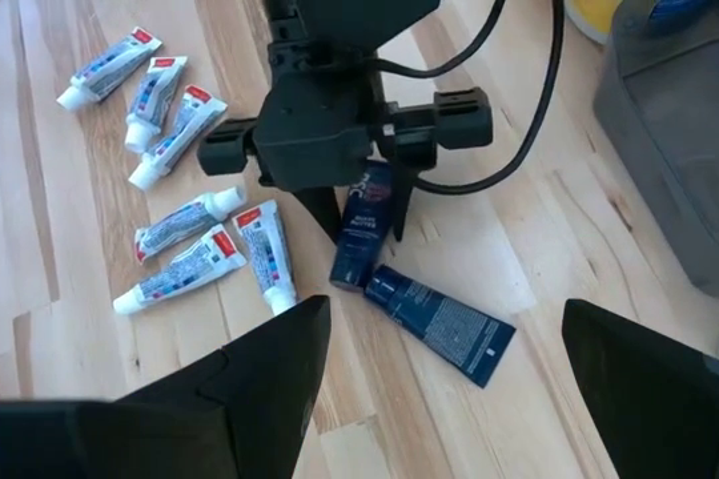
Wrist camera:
Give the sideways, vertical and forward/back distances from the fingertips to the dark navy mini tube at (469, 337). Answer in millimetres. Answer in a sentence.
Answer:
For the tool tip to get to the dark navy mini tube at (469, 337), move it 32 mm to the right, 108 mm down and 157 mm forward.
how far sideways is the white tube at (212, 258) from the tool tip
Answer in millimetres. Answer in a sentence.
Answer:
The left/right displacement of the white tube at (212, 258) relative to the tool tip is 160 mm to the left.
After a 380 mm push forward along its pointing axis, is the end effector still shy of the white tube at (212, 258)? Yes or no?
Answer:
no
